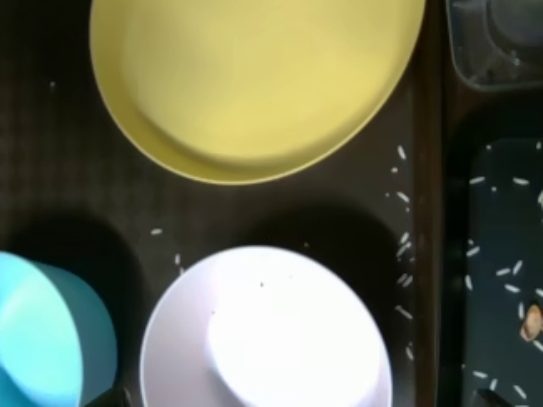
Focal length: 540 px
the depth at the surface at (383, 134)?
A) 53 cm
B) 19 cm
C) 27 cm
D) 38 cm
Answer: C) 27 cm
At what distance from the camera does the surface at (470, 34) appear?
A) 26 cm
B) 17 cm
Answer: A) 26 cm
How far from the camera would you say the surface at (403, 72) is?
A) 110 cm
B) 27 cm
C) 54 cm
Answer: B) 27 cm
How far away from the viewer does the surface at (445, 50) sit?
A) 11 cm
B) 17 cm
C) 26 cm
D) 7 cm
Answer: C) 26 cm
